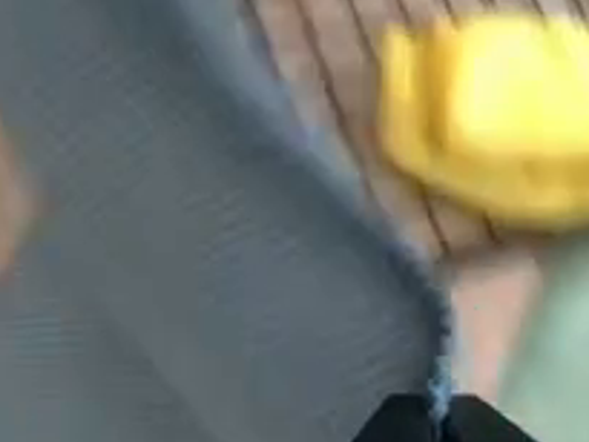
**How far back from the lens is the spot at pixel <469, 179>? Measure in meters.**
0.458 m from the camera.

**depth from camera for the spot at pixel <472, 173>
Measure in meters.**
About 0.456 m.

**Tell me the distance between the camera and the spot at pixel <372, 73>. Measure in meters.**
Depth: 0.486 m.

